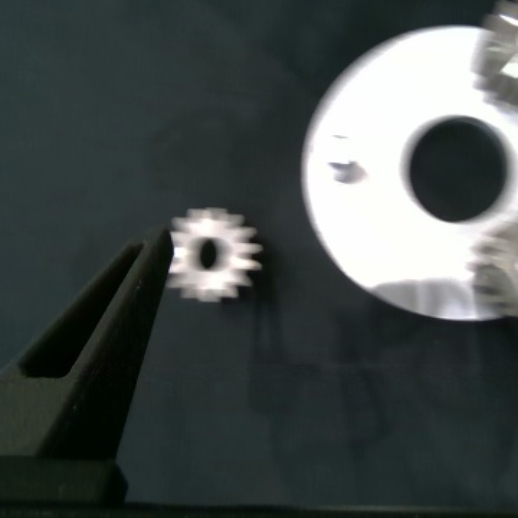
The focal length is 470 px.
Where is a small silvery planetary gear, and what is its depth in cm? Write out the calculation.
Pixel: (212, 282)
Endpoints: (213, 302), (218, 208)
Size in pixels = √((218 − 213)² + (302 − 208)²) = 94 px
True size ≈ 4.2 cm
Depth = focal length × true size ÷ size in pixels = 470 × 4.2 ÷ 94 = 21.0 cm
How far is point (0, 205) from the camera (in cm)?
24.7
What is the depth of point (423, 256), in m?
0.213
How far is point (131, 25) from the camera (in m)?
0.247
